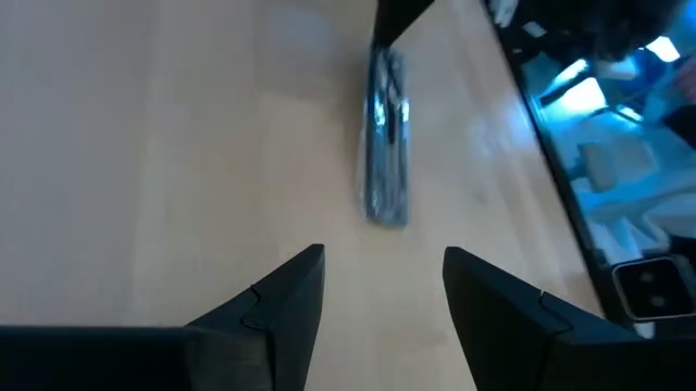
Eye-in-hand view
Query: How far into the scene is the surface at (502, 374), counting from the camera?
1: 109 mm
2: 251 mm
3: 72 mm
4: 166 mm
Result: 3
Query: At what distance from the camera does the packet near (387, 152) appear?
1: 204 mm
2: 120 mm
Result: 1
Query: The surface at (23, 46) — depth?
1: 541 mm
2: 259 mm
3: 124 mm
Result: 3
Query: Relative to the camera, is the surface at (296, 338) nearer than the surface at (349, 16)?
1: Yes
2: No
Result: 1
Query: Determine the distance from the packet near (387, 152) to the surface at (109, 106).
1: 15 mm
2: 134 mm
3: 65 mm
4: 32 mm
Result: 2
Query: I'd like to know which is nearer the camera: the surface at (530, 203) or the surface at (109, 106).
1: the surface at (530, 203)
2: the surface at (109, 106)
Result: 2
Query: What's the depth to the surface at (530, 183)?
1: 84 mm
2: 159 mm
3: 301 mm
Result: 3
